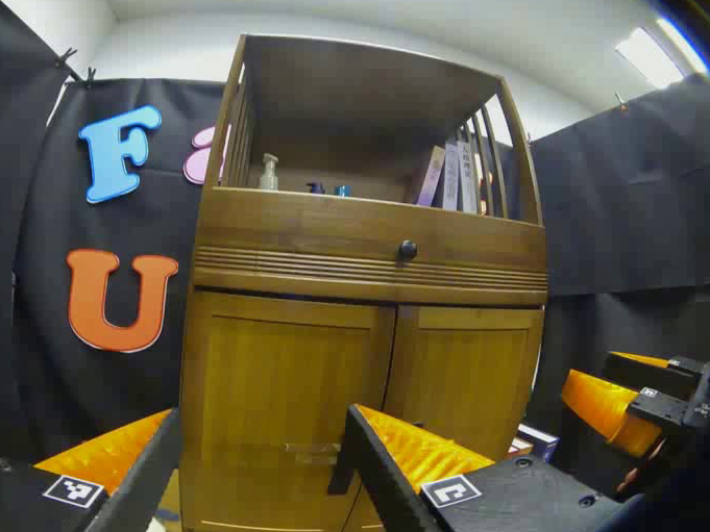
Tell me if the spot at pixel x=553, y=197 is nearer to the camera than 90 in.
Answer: yes
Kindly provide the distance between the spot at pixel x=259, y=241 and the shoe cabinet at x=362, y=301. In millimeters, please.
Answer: 151 mm
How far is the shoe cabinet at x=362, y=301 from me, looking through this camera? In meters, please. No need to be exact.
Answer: 0.41 m
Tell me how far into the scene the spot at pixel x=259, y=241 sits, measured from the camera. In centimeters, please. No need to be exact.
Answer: 38 cm
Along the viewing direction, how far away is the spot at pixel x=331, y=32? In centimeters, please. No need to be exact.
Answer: 131 cm
